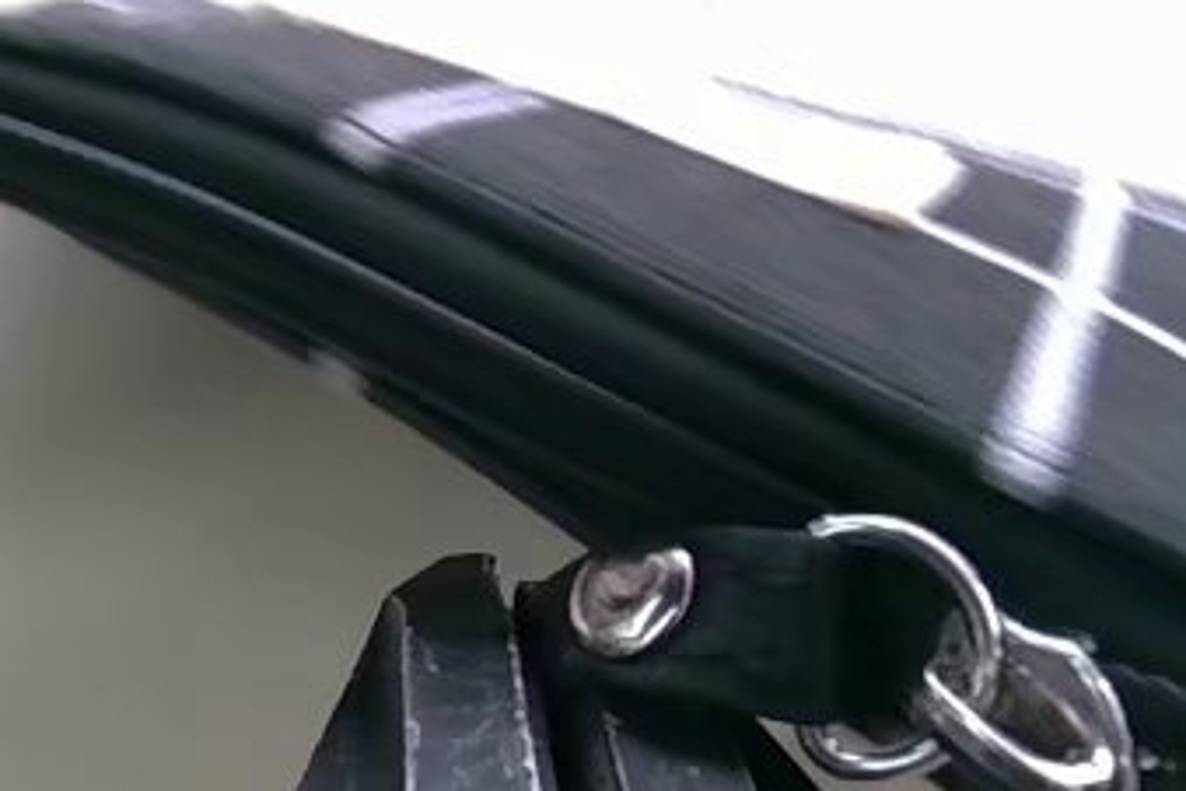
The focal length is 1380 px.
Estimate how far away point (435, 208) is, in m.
0.088
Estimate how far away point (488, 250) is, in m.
0.086
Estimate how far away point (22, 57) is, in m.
0.096
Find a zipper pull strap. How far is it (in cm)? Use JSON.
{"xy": [858, 631], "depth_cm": 7.2}
